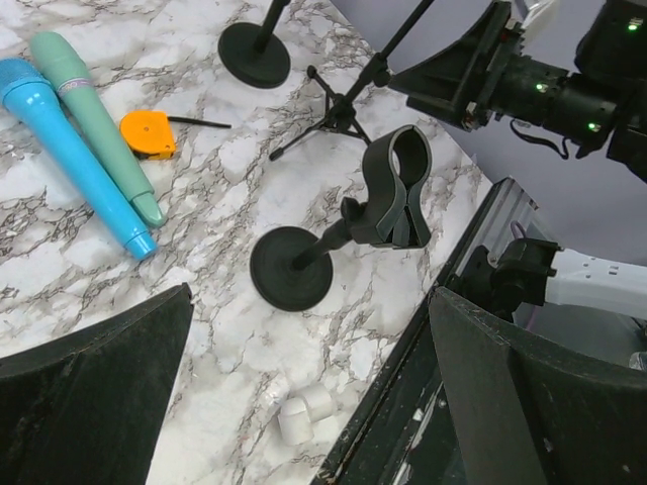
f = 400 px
Prompt: Along the viewing direction, how far away is pixel 362,179 (centimetres)?
Response: Around 61.6 centimetres.

Prompt: Say the depth of pixel 154,403. I need it in centimetres.
Response: Around 11.8 centimetres.

Prompt: What's the distance to pixel 22,179 from the camera position (centimetres)?
Response: Around 39.7 centimetres.

